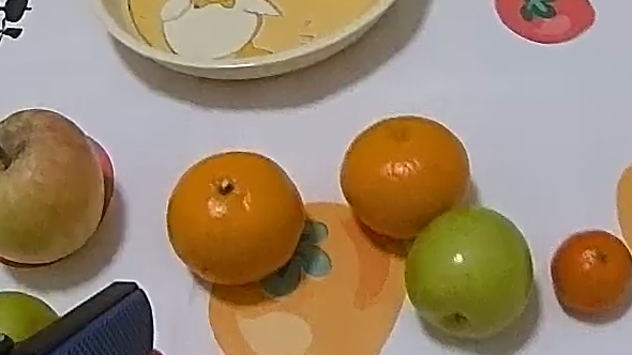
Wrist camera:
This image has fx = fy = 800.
Question: When the white cloth at <603, 108> is dragged toward the photo's centre, which side of it leads, left or right?
Answer: left

Question: If you're looking at the apple in the image and want to look at the green fruit at <471, 271> next, which way do you shift your gaze, left or right?
Answer: right

Question: If I tell someone standing where the camera is to look left of the green fruit at <471, 271> to find the apple, is that correct advice?
Answer: yes

